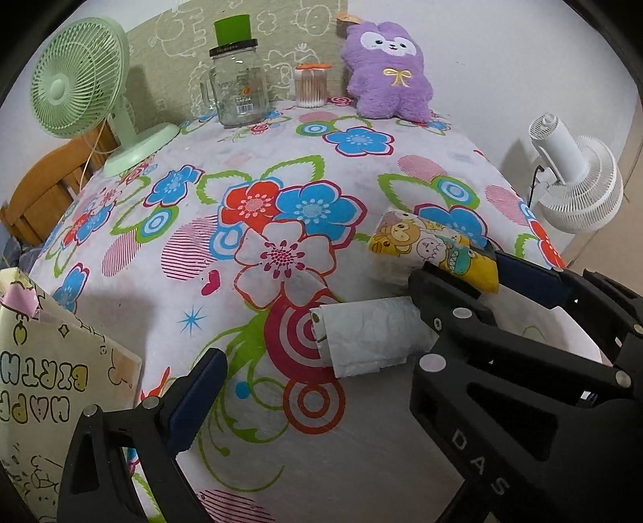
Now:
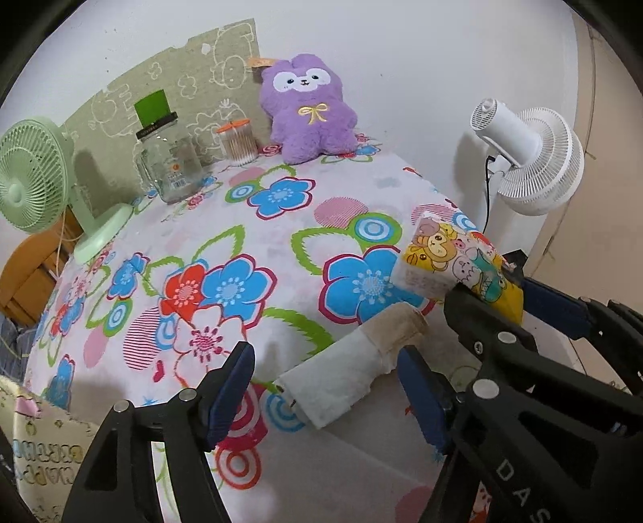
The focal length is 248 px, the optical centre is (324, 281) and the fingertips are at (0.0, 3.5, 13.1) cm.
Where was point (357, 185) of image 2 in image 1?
[434, 151]
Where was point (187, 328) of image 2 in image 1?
[257, 239]
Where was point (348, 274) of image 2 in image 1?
[437, 221]
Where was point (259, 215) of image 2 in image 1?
[338, 151]
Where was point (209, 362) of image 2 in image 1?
[288, 279]
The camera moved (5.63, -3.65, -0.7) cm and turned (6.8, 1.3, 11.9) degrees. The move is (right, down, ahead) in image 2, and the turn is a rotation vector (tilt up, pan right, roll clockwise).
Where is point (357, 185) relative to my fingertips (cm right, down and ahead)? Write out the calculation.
Match in image 1: (434, 151)
Lens distortion: too large to triangulate
Depth by eye ~ 27.4 cm
Right of the camera ~ 3.9 cm
Down from the camera ~ -11.2 cm
Offset = (right, down, depth) - fingertips = (3.9, -11.2, 27.4) - (0.0, 3.5, 13.1) = (3.9, -14.7, 14.3) cm
Would the fingertips close on that exact spot? no
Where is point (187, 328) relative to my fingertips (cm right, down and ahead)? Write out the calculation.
Match in image 1: (257, 239)
Lens distortion: too large to triangulate
Depth by eye ~ 17.5 cm
Right of the camera ~ -11.1 cm
Down from the camera ~ 3.8 cm
Offset = (right, down, depth) - fingertips = (-11.1, 3.8, 17.5) - (0.0, 3.5, 13.1) = (-11.1, 0.3, 4.4) cm
Would the fingertips close on that exact spot? no
